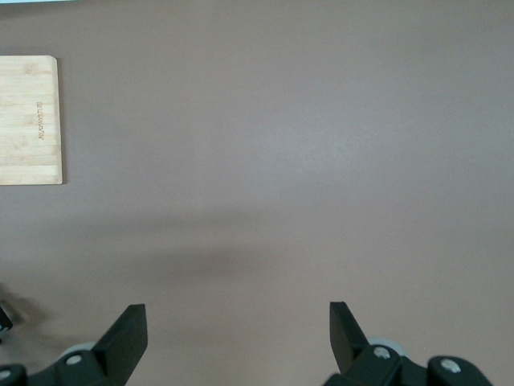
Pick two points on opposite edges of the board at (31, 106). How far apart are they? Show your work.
True size ≈ 23.7 cm
Opposite edges: (31, 56), (31, 184)
Apparent size = 184 − 56 = 128 px
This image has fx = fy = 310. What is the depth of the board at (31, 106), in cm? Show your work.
Depth = focal length × true size / apparent size = 310 × 23.7 / 128 = 57.4 cm
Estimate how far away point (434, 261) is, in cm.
59.8
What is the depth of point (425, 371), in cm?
10.0
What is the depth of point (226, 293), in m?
0.607
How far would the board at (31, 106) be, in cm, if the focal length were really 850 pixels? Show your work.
Depth = focal length × true size / apparent size = 850 × 23.7 / 128 = 157.4 cm
